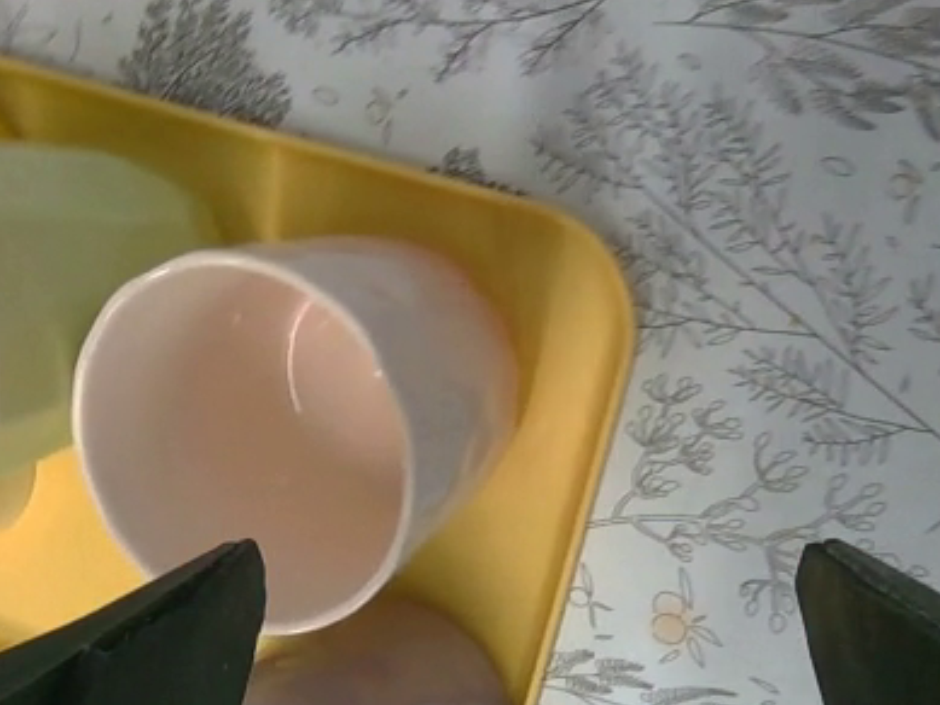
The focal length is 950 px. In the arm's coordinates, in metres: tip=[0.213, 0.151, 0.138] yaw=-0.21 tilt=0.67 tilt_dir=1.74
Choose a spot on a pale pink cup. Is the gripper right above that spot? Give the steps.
Pale pink cup: at (303, 397)
Going straight down, the gripper lands at: (667, 390)
Gap right in the picture ≈ -0.107 m
Gap up in the picture ≈ -0.004 m
Picture right, in the arm's axes = (cos(yaw), sin(yaw)) = (cos(-0.21), sin(-0.21)) = (0.978, -0.208)
Picture up, in the arm's axes = (-sin(yaw), cos(yaw)) = (0.208, 0.978)
Move = gap right · picture right + gap up · picture up = -0.107 · (0.978, -0.208) + (-0.004) · (0.208, 0.978) = (-0.105, 0.018) m
Target = tip + move = (0.213, 0.151) + (-0.105, 0.018) = (0.108, 0.169) m
Distance to move = √((-0.105)² + 0.018²) = 0.107 m
Lined up (within 0.02 m)? 0.107 ≥ 0.02, so no
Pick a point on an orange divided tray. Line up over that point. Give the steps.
Orange divided tray: at (496, 566)
Going straight down, the gripper lands at: (667, 390)
Gap right in the picture ≈ -0.051 m
Gap up in the picture ≈ -0.059 m
Picture right, in the arm's axes = (cos(yaw), sin(yaw)) = (cos(-0.21), sin(-0.21)) = (0.978, -0.208)
Picture up, in the arm's axes = (-sin(yaw), cos(yaw)) = (0.208, 0.978)
Move = gap right · picture right + gap up · picture up = -0.051 · (0.978, -0.208) + (-0.059) · (0.208, 0.978) = (-0.062, -0.047) m
Target = tip + move = (0.213, 0.151) + (-0.062, -0.047) = (0.151, 0.104) m
Distance to move = √((-0.062)² + (-0.047)²) = 0.078 m
Lined up before moving (within 0.02 m)? 0.078 ≥ 0.02, so no
